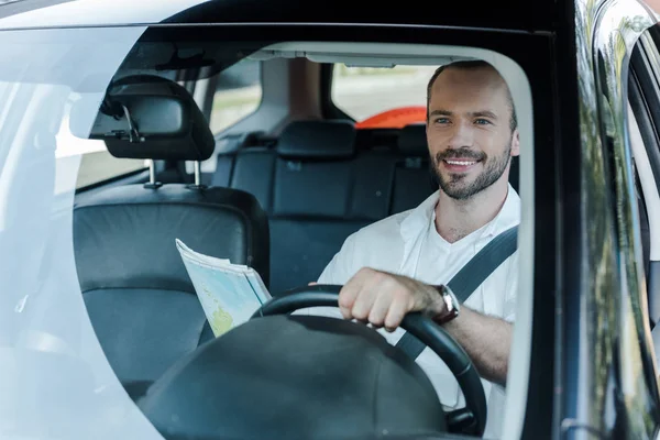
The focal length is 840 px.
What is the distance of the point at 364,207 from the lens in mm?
3469

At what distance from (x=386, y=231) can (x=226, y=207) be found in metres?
0.49

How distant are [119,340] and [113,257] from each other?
0.41m

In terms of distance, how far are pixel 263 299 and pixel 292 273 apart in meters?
1.98

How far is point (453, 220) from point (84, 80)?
2.80ft

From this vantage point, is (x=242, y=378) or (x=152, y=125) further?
(x=152, y=125)

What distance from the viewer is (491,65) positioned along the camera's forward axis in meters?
1.21

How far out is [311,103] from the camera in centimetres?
486

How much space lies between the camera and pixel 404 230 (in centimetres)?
196

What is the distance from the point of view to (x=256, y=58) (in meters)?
1.60

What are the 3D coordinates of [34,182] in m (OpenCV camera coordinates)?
(-0.62, -0.08, 1.75)

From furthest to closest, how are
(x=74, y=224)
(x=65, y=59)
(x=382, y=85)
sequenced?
(x=382, y=85) → (x=74, y=224) → (x=65, y=59)

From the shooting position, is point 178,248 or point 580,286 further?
point 178,248

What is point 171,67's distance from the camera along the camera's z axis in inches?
62.4

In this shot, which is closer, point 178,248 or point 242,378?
point 242,378

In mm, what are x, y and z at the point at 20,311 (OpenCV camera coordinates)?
(-574, 170, 1551)

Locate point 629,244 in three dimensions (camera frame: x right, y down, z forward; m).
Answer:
(0.45, 0.04, 1.26)

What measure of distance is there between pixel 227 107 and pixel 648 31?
8.54ft

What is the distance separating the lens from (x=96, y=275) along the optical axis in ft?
6.59

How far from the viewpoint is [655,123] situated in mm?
2027

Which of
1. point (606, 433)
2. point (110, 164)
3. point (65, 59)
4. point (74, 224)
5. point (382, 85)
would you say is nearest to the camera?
point (606, 433)

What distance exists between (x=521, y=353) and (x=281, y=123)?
382 centimetres

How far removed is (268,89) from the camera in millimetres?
4703
